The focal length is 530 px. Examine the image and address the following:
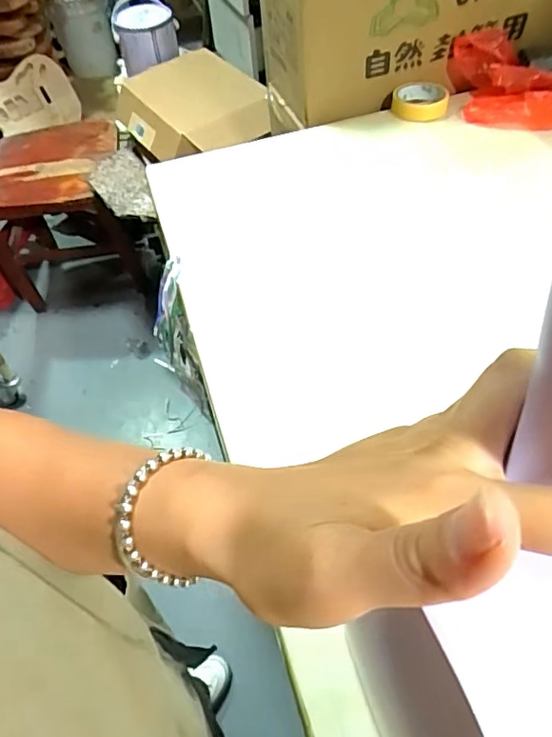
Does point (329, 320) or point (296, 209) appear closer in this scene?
point (296, 209)

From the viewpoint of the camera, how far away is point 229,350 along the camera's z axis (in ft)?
4.129

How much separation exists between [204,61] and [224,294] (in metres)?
0.685

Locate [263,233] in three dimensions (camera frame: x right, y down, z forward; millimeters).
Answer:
(-26, -271, 1070)

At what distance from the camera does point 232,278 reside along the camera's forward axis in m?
1.153

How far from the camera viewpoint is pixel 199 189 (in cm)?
94.8

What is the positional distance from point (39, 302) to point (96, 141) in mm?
530

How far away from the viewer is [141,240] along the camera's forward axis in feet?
6.052

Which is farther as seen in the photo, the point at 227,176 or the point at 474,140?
the point at 227,176

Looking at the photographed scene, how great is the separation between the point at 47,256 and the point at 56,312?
0.181 m

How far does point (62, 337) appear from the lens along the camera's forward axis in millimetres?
1714

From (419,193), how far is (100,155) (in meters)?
1.016

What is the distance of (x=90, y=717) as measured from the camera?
0.602 feet

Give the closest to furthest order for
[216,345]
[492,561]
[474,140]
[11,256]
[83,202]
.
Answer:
[492,561], [474,140], [216,345], [83,202], [11,256]

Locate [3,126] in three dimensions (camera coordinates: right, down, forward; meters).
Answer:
(-1.216, -1.080, 2.368)

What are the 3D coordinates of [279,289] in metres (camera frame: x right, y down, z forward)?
(0.007, -0.172, 1.166)

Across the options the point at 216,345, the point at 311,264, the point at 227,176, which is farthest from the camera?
the point at 216,345

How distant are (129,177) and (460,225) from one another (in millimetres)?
848

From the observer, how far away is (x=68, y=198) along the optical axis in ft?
4.627

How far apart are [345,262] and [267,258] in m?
0.161

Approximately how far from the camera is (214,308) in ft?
3.925

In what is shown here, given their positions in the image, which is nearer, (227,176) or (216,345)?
(227,176)

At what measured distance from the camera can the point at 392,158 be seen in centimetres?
91.3
